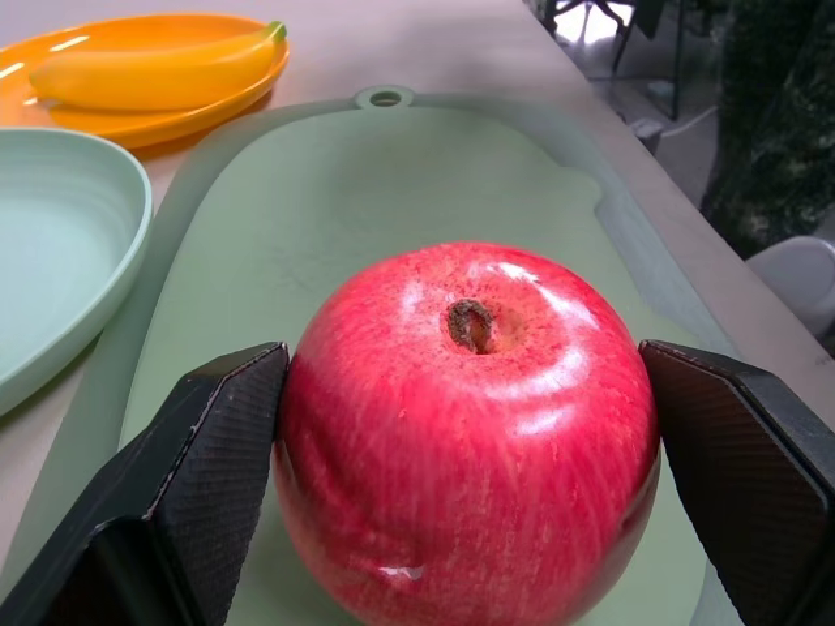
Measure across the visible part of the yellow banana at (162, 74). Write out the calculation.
Physical span ≈ 13.8 cm
Endpoints: (37, 93), (272, 59)
Span in pixels = √((272 - 37)² + (93 - 59)²) = 237 px
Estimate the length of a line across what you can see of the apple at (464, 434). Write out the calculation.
Physical span ≈ 6.4 cm
Endpoints: (278, 434), (658, 434)
Span in pixels = 658 - 278 = 380 px
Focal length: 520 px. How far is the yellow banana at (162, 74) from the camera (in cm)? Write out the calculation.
Distance from the camera = focal length · physical span / span in pixels = 520 · 13.8 / 237 = 30.3 cm
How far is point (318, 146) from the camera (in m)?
0.260
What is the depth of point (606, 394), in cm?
7.9
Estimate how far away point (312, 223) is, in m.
0.215
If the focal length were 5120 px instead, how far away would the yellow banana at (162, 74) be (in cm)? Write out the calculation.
Distance from the camera = focal length · physical span / span in pixels = 5120 · 13.8 / 237 = 298.1 cm
